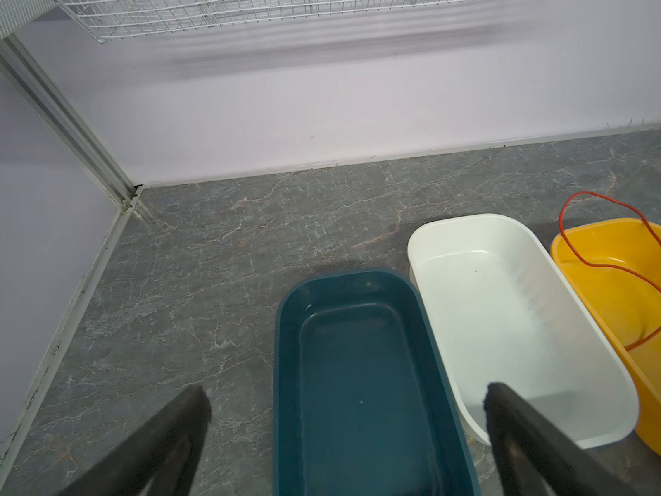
### Work out how far the dark blue tray seen at column 286, row 343 is from the camera's viewpoint. Answer in inches.
Its depth is about 12.9 inches.

### Which one is less deep in the scene, pixel column 148, row 338 or pixel column 379, row 156?
Pixel column 148, row 338 is closer to the camera.

### Do you think pixel column 571, row 144 or pixel column 595, row 347 is closer to the camera?
It looks like pixel column 595, row 347 is nearer.

### depth of pixel column 89, row 389
Answer in inches.
About 14.1 inches.

### Find which of pixel column 322, row 203 and pixel column 281, row 337 lies farther from the camera.
Pixel column 322, row 203 is farther.

